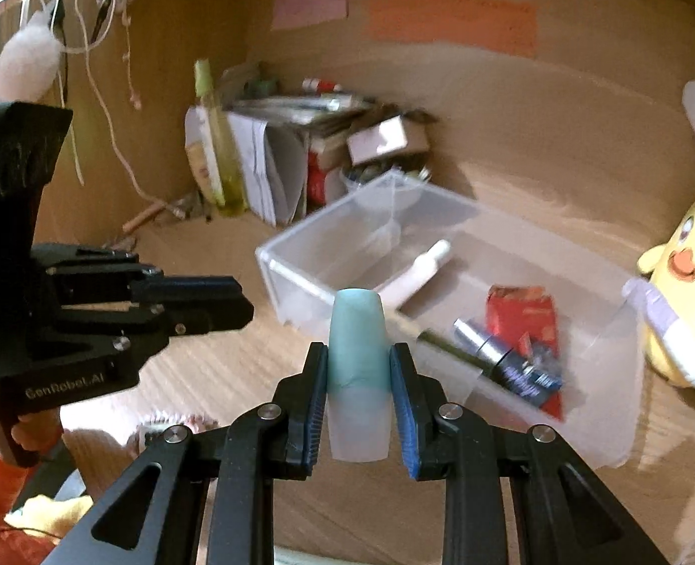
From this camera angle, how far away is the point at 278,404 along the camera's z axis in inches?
3.28

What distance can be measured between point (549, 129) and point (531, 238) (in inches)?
5.57

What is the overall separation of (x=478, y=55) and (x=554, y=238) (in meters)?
0.214

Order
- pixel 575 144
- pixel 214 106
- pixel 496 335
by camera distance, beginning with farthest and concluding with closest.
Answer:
pixel 214 106
pixel 575 144
pixel 496 335

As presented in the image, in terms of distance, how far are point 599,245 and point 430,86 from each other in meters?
0.275

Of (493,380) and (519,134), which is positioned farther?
(519,134)

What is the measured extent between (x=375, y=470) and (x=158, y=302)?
155 mm

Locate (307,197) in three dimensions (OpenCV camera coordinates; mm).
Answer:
(-52, -109, 384)

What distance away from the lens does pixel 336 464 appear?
0.171m

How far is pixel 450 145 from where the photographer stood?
33.4cm

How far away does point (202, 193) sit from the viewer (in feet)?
1.365

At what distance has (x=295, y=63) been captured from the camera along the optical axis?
386mm

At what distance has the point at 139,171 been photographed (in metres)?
0.380

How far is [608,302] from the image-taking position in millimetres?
193

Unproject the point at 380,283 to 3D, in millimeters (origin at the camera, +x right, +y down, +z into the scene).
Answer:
(30, 1, 287)

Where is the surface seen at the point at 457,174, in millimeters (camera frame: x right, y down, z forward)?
(136, -134, 351)

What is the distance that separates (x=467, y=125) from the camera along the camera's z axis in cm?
30.5

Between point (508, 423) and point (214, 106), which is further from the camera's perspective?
point (214, 106)

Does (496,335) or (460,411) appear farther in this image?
(496,335)

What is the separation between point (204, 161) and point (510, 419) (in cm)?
42.8

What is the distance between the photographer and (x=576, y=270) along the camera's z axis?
204 mm

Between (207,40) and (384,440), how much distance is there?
22.56 inches

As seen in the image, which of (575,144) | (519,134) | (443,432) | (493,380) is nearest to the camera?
(443,432)
